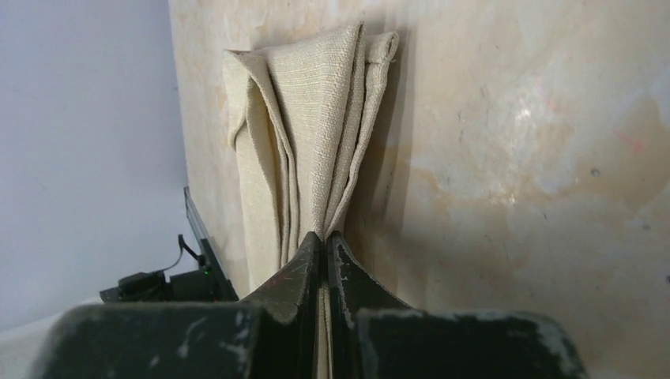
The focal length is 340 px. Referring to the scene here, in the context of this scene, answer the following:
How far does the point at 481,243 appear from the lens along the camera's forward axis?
0.102 meters

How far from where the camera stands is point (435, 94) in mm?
108

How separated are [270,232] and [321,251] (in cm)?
11.6

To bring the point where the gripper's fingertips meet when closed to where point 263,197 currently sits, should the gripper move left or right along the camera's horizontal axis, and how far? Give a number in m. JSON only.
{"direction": "left", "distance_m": 0.044}

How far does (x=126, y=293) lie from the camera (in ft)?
1.435

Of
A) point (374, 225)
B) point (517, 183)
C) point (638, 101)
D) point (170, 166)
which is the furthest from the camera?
point (170, 166)

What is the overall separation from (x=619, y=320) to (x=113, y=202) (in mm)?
801

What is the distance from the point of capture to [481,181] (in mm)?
98

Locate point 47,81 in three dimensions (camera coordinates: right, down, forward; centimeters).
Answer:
(-48.8, -18.7, 57.1)

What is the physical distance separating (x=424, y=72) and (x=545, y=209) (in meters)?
0.056

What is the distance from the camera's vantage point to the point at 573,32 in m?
0.073

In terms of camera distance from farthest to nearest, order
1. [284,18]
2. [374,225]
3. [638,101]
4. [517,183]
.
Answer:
1. [284,18]
2. [374,225]
3. [517,183]
4. [638,101]

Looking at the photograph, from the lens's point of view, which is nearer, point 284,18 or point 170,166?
point 284,18

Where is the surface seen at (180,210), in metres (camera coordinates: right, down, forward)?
(-0.348, 0.042, 0.765)

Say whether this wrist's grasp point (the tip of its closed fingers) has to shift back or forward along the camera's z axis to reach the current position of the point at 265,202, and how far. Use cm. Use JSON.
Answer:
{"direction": "forward", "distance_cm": 7.6}

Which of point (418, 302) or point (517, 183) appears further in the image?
point (418, 302)

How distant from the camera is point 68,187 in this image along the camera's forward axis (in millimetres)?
641

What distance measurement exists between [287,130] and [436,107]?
9.8 centimetres

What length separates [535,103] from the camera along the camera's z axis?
0.082m

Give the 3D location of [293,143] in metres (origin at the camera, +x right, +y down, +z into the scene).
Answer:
(-0.022, -0.026, 0.184)

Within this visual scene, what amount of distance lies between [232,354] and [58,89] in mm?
749

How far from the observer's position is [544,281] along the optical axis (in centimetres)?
8.6

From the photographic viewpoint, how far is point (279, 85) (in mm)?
184

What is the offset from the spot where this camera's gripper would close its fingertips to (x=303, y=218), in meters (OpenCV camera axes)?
(-0.014, -0.006, 0.042)

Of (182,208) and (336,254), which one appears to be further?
(182,208)

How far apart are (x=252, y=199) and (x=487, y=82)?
184 mm

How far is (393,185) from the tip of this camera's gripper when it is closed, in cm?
3.8
